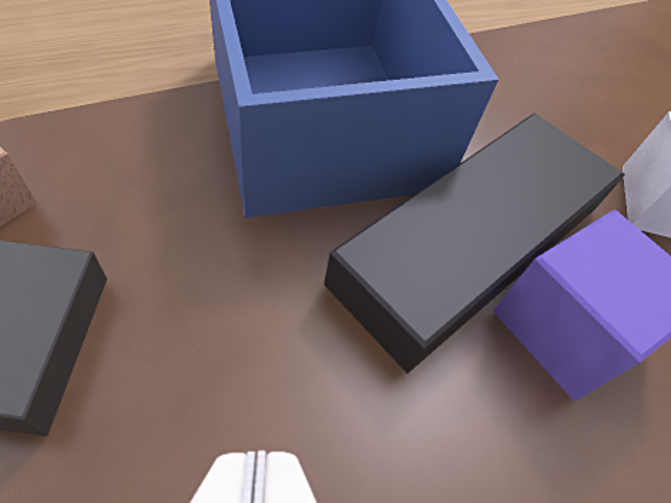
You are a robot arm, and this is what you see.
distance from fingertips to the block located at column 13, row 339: 9.3cm
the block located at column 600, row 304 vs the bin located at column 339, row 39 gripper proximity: The block
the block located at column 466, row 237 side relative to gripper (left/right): Right
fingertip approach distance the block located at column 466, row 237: 7.9cm
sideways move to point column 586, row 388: 10.8cm right
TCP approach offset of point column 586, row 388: 4.8cm
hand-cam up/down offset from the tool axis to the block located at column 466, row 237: 2.9cm up
